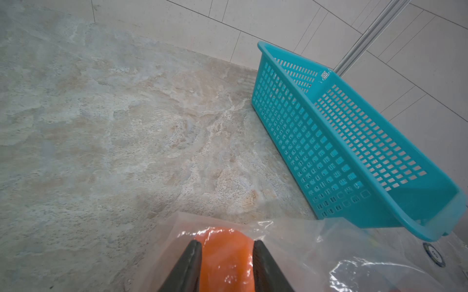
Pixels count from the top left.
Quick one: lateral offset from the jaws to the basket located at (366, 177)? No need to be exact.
14 centimeters right.
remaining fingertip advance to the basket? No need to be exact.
It's 7 centimeters.
